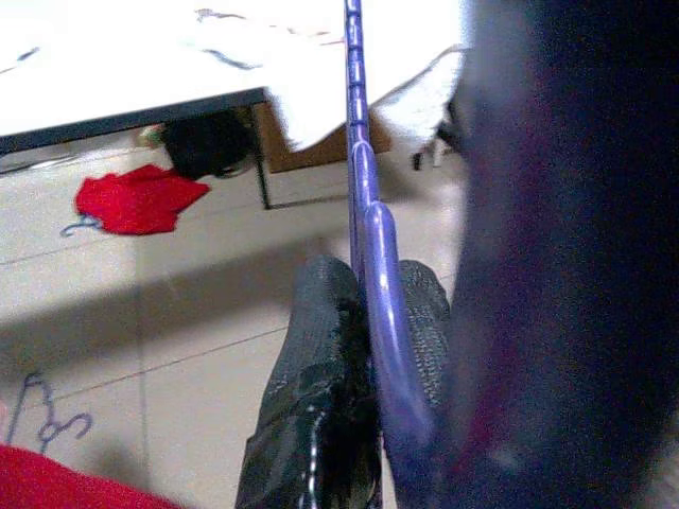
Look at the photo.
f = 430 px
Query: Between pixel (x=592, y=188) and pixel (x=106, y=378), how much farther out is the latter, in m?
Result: Close to 1.044 m.
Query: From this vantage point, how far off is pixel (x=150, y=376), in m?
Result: 1.104 m from the camera.
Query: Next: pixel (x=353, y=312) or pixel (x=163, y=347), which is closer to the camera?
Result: pixel (x=353, y=312)
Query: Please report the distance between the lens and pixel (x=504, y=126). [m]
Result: About 0.069 m from the camera.
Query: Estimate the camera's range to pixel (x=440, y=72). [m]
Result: I'd say 0.569 m.
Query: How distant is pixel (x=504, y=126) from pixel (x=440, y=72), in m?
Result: Roughly 0.554 m in a straight line.
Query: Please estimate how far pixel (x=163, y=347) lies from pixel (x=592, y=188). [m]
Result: I'd say 1.255 m.
